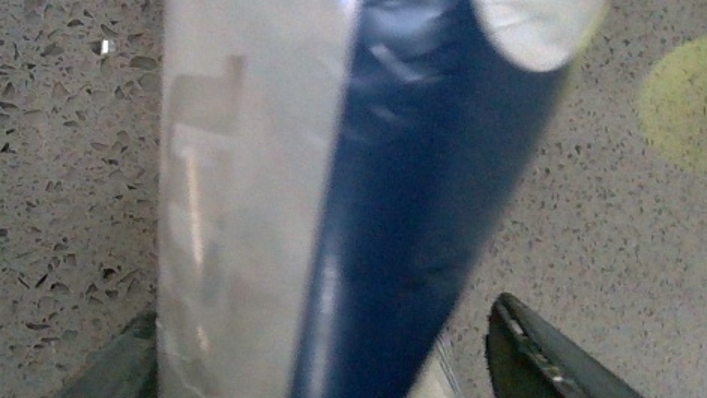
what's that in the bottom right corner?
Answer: It looks like a dark gripper finger, out of focus.
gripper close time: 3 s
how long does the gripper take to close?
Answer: 3 s
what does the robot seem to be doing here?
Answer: Gripping or picking up an item
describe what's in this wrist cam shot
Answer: A blurry close-up of a shiny white and dark blue object near dark gripper fingers, over a speckled grey surface with a yellow-green patch at the right.
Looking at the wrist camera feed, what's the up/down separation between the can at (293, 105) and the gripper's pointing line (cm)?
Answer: 4 centimeters up
